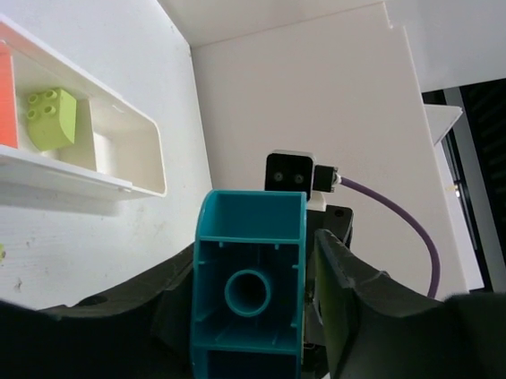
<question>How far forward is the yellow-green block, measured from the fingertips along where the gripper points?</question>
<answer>It's 0.159 meters.</answer>
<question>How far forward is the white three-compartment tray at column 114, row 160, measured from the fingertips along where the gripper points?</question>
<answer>It's 0.224 meters.</answer>
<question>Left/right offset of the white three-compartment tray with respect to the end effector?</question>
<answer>Roughly 0.208 meters left for the white three-compartment tray.</answer>
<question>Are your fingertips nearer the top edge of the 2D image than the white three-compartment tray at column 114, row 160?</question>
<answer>No.</answer>
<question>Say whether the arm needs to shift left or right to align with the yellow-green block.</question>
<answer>Confirmed: left.</answer>
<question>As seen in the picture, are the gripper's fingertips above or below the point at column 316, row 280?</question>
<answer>In the picture, the gripper's fingertips are above the point at column 316, row 280.</answer>
